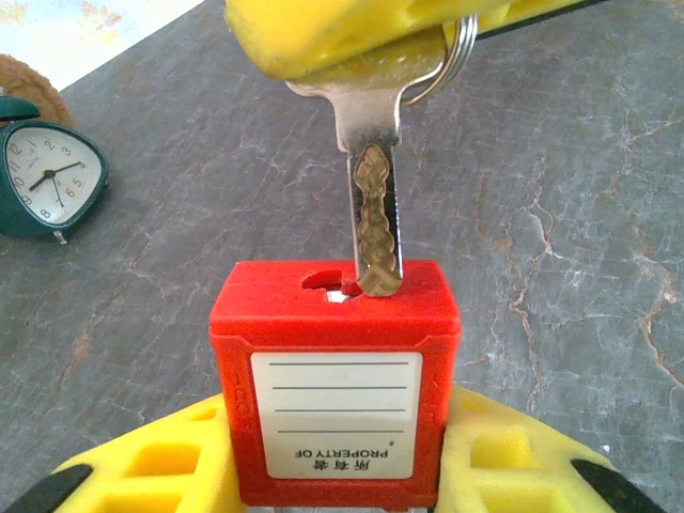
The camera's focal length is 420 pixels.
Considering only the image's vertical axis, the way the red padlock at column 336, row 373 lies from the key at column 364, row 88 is down.
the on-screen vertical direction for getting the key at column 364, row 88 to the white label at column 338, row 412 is down
